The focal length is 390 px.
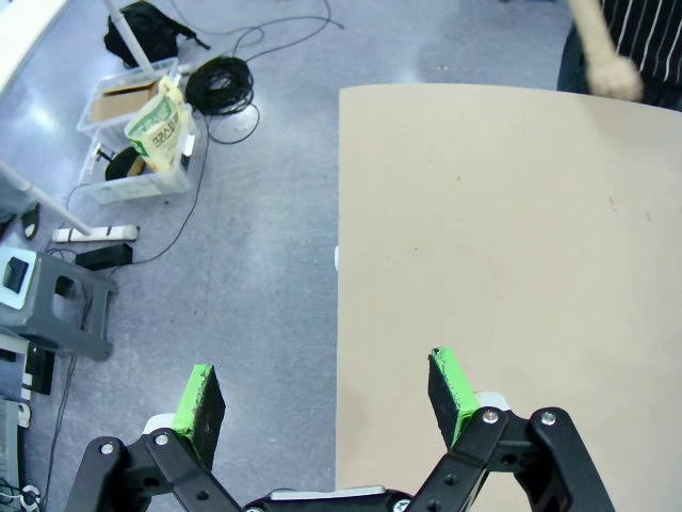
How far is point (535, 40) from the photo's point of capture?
173.2cm

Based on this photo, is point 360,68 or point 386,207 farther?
point 360,68

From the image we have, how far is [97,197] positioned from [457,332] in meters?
1.84

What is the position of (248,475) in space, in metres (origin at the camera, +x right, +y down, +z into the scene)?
(-0.316, 0.736, 1.167)

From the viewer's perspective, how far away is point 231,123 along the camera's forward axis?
1697 mm

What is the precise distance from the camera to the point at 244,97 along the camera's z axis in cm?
173.7

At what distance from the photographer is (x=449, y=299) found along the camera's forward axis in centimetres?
36.0

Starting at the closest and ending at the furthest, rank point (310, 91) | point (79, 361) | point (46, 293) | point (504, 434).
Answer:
point (504, 434), point (46, 293), point (79, 361), point (310, 91)

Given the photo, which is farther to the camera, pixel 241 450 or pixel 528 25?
pixel 528 25

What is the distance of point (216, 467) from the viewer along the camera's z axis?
1.19 m

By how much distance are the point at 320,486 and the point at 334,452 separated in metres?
0.13

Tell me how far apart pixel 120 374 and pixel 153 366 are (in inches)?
6.89

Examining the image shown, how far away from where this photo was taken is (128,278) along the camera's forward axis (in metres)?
1.48

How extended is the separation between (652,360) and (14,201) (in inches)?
105.40

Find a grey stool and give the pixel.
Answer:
(59, 305)

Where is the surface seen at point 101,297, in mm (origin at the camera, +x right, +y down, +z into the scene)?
(-1006, 150, 1412)

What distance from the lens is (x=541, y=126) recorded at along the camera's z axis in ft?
1.36

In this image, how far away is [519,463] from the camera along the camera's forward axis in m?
0.09

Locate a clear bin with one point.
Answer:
(133,159)
